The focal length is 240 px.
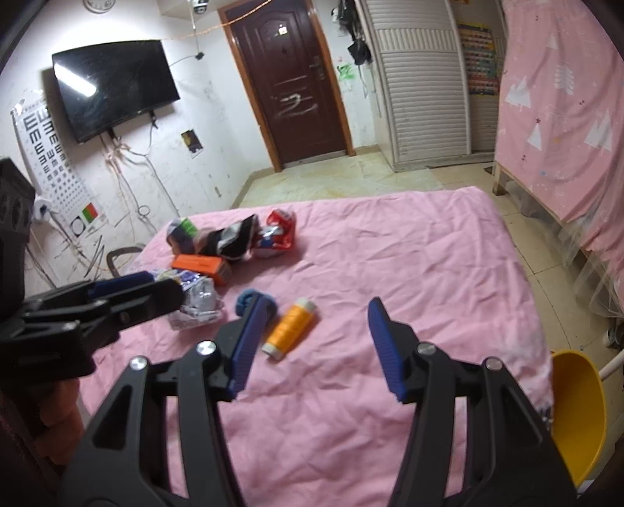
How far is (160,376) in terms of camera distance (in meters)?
0.06

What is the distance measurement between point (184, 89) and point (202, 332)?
6.765 ft

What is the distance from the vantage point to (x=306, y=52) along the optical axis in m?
1.78

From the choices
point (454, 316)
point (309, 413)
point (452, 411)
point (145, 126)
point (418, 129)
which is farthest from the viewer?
point (418, 129)

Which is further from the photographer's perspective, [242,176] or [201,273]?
[242,176]

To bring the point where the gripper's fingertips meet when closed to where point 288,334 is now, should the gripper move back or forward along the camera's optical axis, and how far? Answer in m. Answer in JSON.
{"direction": "forward", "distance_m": 0.050}

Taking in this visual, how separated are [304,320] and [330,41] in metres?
2.48

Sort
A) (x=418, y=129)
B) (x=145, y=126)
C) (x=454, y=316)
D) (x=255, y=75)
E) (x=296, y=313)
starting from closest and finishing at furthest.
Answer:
(x=454, y=316) < (x=296, y=313) < (x=145, y=126) < (x=418, y=129) < (x=255, y=75)

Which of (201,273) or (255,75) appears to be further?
(255,75)

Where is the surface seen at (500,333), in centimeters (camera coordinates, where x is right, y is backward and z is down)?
(13.4, -12.8, 6.4)

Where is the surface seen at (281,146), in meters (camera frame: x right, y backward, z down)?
(-0.381, -2.453, -1.091)

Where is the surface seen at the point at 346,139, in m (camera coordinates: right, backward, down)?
(0.318, -2.343, -1.124)

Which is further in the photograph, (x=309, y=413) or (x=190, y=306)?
(x=190, y=306)

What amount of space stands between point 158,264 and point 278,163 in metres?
2.40

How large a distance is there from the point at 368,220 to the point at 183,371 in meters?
0.25

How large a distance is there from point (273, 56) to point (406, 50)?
1.30 metres

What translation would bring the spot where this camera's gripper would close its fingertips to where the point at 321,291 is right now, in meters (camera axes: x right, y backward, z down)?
(0.004, -0.089, 0.005)

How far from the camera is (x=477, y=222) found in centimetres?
20.9

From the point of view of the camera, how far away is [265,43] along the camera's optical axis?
1705mm

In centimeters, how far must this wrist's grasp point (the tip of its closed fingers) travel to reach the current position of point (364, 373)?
6.3

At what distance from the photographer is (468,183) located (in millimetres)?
1553

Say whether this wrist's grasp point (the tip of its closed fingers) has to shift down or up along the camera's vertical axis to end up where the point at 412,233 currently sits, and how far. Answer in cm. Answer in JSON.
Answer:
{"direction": "up", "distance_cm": 4.9}

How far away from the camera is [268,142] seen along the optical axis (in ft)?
7.78

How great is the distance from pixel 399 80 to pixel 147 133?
1.79 m

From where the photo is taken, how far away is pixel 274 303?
0.663 ft

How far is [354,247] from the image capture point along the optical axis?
0.25 metres

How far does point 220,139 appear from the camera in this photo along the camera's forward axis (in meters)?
2.01
